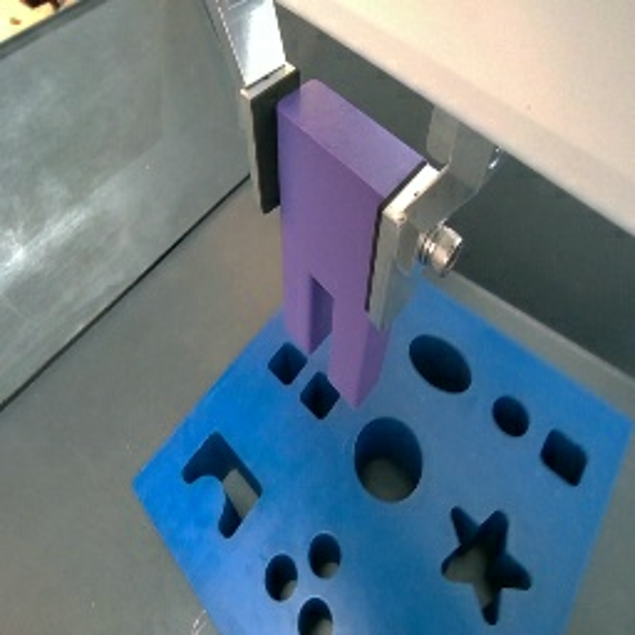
Relative to the camera, pixel (308,415) sits at a depth of 10.4 in.
Relative to the camera, pixel (408,112) sits at a depth of 13.9 in.
Relative to the camera, pixel (112,212) sits at a depth of 16.1 in.
Relative to the camera, pixel (370,353) sits at a depth of 6.4 in.
Relative to the camera, pixel (249,524) sits at a depth of 9.2 in.
Relative to the camera, pixel (445,487) sits at a depth of 9.1 in.
From the lens, pixel (122,546) is about 11.2 in away.
